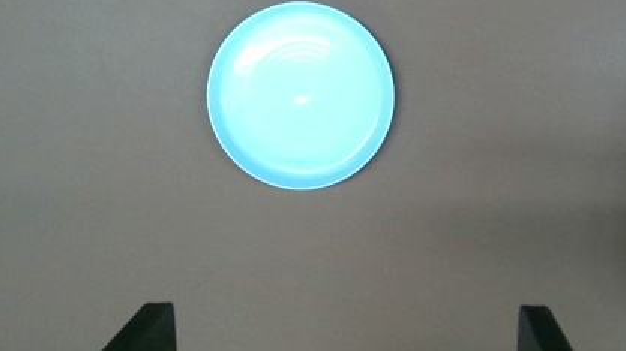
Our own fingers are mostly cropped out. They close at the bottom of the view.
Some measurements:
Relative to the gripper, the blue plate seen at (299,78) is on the left.
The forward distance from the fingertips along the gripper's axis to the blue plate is 428mm.
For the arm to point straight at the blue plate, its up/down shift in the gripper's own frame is 65mm up.
